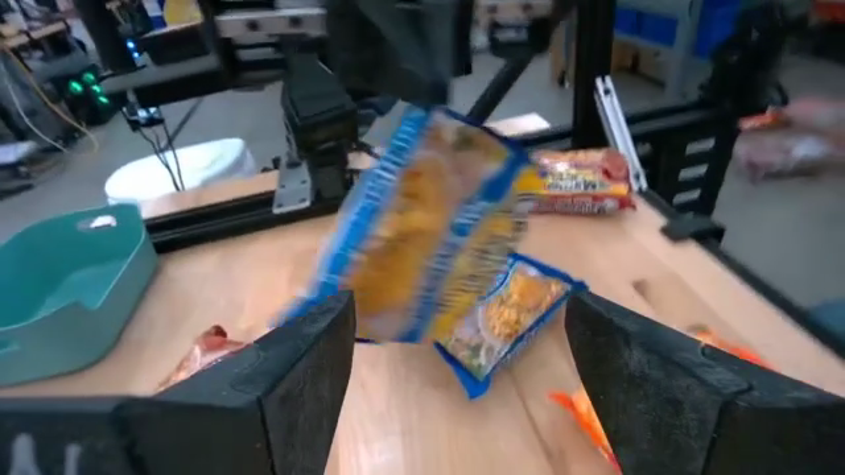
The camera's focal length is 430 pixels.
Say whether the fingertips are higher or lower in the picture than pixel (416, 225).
Lower
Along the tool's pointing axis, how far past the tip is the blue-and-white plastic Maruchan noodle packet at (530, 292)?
0.223 m
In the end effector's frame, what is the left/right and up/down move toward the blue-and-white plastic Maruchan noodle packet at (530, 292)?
Right: 0.075 m, down: 0.105 m
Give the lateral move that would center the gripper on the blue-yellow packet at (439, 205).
Left: 0.005 m
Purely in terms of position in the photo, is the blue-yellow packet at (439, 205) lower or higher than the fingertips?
Higher
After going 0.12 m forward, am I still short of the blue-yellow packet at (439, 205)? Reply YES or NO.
NO
